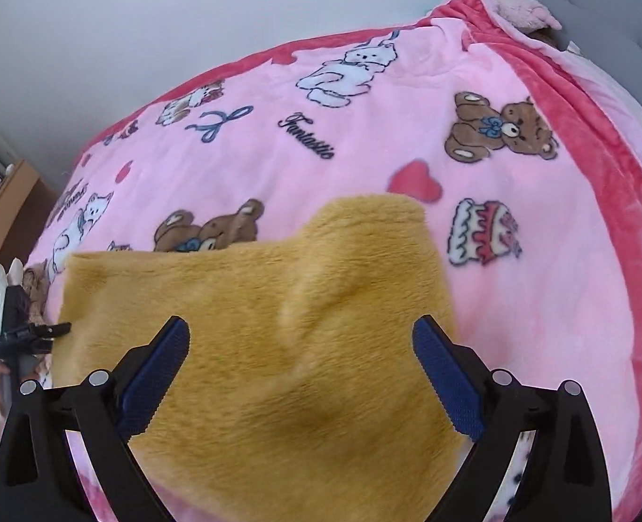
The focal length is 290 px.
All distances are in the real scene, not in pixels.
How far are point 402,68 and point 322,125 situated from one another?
0.26 meters

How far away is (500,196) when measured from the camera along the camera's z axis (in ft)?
1.03

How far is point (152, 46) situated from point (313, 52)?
2.325 feet

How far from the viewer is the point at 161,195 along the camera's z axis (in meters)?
0.51

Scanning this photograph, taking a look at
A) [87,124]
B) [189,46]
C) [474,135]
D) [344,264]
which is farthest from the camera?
[87,124]

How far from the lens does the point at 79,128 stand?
3.397ft

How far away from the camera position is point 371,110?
1.503 ft

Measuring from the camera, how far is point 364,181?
15.22 inches

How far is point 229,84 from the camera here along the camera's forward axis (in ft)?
2.27

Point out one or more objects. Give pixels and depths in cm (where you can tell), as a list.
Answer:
- mustard-yellow fluffy garment (282, 348)
- pink fleece blanket (350, 163): 41.3 cm

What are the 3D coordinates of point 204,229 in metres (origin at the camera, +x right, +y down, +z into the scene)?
(-0.187, -0.049, 0.435)

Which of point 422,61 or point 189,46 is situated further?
point 189,46

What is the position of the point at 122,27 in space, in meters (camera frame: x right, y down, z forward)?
(-0.769, -0.916, 0.640)

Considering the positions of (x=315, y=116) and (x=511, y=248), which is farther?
(x=315, y=116)

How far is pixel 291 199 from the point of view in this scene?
41.1 cm

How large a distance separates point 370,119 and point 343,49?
36.1 cm

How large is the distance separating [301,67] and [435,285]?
66.6 cm

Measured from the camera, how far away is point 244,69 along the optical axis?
71.2 cm
